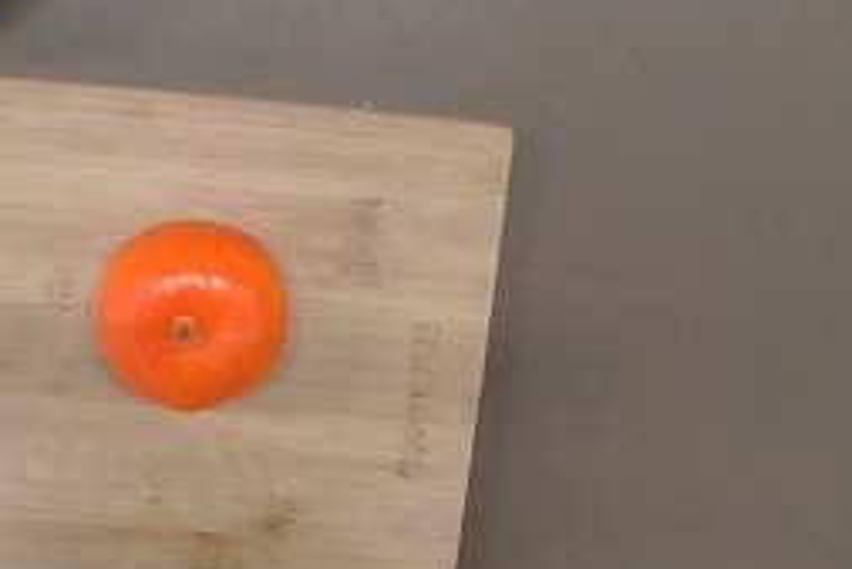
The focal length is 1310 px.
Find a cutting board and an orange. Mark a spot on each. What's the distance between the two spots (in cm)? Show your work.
Cutting board: pixel (284, 516), depth ≈ 57.0 cm
Orange: pixel (193, 294), depth ≈ 48.4 cm
Gap across the image ≈ 9.6 cm
Depth gap = 57.0 - 48.4 = 8.6 cm
Total distance = √(gap across the image² + depth gap²) = √(9.6² + 8.6²) = 12.9 cm
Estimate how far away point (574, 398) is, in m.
0.571
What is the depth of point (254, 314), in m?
0.491
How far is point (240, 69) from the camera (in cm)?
53.3
